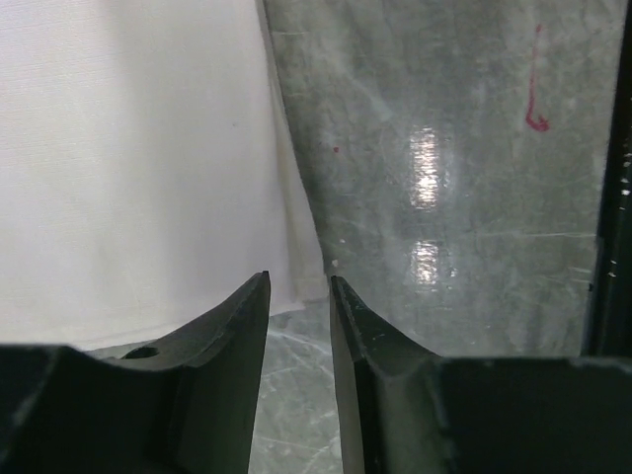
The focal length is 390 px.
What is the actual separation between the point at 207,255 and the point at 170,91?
2.81 inches

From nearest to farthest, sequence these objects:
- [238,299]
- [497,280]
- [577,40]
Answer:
1. [238,299]
2. [577,40]
3. [497,280]

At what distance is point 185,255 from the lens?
178mm

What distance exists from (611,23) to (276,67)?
130mm

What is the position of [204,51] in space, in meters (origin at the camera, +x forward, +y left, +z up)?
(0.152, 0.044, 0.074)

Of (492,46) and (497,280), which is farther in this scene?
(497,280)

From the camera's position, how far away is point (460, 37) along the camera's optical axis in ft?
0.493

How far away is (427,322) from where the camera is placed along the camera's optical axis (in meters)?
0.187

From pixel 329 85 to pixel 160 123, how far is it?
0.072 metres

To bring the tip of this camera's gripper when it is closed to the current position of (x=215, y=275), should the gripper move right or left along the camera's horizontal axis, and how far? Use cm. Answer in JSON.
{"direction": "left", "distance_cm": 4.0}

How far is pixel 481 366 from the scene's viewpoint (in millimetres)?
33

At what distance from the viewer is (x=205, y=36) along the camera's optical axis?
0.494ft

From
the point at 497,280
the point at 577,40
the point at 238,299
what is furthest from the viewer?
the point at 497,280

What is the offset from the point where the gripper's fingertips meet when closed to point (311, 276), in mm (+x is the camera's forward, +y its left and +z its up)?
(28, -4, 1)

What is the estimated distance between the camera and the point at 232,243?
0.573ft

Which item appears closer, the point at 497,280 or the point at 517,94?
the point at 517,94

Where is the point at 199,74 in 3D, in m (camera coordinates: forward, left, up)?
(0.155, 0.046, 0.067)

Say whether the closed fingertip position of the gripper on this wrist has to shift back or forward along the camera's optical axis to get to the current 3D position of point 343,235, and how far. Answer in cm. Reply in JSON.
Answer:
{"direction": "forward", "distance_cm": 2.7}

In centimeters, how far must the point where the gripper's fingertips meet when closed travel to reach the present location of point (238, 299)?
3.9

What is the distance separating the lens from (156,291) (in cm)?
18.5

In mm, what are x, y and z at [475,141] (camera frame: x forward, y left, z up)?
(162, -68, 41)

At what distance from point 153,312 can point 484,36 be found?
190 millimetres

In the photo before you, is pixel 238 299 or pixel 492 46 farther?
pixel 492 46

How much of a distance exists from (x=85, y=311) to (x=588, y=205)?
0.788 ft

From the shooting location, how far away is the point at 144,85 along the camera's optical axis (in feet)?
0.514

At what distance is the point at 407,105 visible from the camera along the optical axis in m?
0.159

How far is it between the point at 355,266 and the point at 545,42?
0.389 feet
